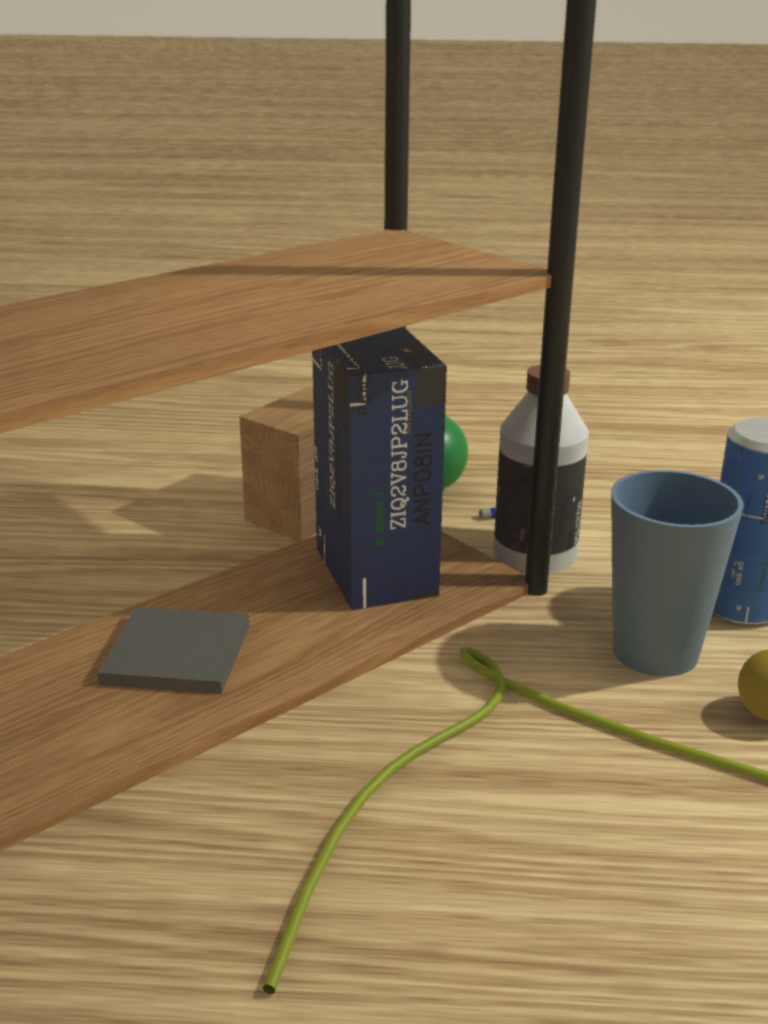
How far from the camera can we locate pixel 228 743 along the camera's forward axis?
66.4cm

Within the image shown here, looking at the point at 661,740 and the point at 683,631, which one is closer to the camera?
the point at 661,740

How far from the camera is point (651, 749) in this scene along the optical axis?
2.172 feet

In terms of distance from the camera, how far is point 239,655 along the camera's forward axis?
2.397ft

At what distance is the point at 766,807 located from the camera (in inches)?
24.37

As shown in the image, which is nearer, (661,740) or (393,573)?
(661,740)

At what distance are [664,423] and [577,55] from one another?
1.658ft

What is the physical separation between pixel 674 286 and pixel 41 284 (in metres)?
0.833

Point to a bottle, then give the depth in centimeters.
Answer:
(521, 481), 81.3 centimeters

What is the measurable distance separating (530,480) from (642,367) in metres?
0.481

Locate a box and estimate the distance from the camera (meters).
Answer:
[379,466], 0.736 meters

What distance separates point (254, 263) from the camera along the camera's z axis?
73.1 centimetres

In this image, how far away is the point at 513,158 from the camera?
2.348 metres

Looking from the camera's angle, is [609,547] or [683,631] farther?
[609,547]

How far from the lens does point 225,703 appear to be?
685 mm

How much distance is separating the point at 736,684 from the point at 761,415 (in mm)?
470

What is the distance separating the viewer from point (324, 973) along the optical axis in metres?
0.519

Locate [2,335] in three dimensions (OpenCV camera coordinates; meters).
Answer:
(-0.199, -0.092, 0.600)

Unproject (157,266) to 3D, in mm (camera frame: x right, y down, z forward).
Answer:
(-313, -340, 1588)
